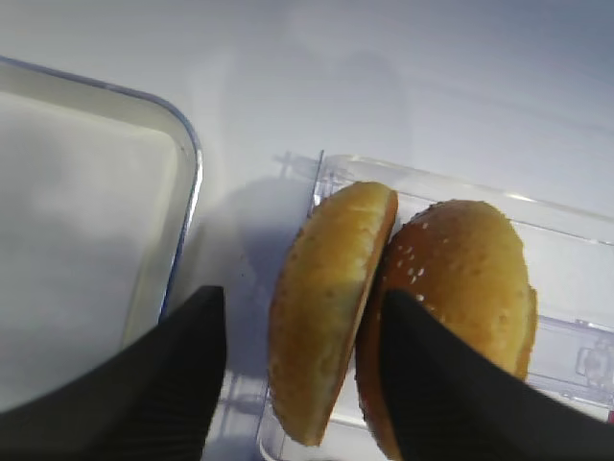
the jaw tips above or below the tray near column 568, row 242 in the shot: below
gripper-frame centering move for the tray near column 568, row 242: 13.0cm right; 3.1cm down
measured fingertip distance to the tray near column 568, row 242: 17.3cm
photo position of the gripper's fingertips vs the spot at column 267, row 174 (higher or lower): lower
